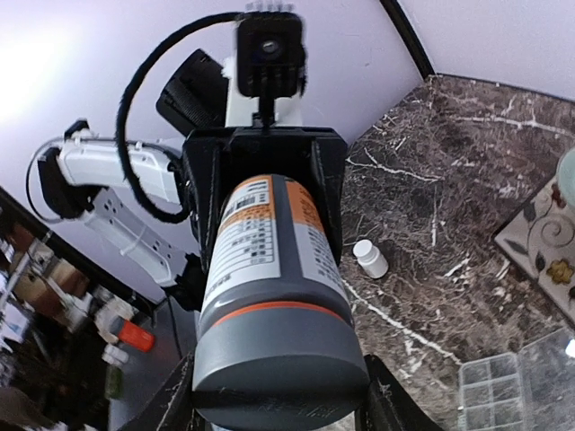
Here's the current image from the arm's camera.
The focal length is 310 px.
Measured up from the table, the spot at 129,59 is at 19in.
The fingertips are 11in off the table.
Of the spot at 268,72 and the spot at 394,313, the spot at 394,313 is lower.
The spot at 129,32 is 20in above the table.
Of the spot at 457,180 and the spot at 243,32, the spot at 243,32 is higher.
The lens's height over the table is 14in.
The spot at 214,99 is 13in above the table.
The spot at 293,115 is 12in above the table.
